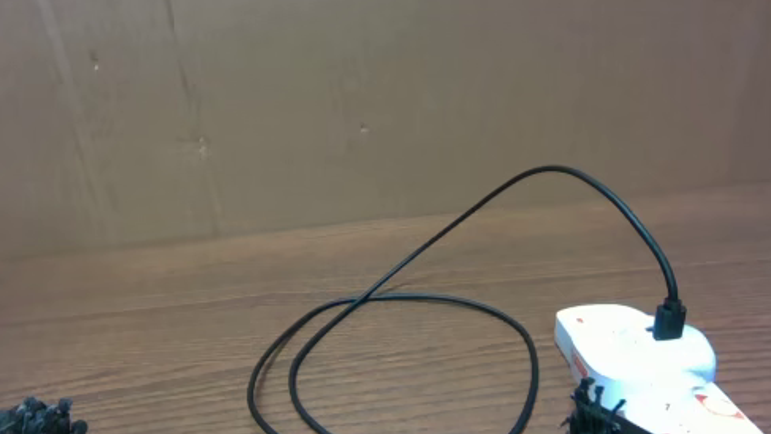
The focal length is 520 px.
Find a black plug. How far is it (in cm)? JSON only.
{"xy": [668, 322], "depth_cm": 28.1}
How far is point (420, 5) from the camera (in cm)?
52.9
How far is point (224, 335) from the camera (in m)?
0.451
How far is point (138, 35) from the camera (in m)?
0.559
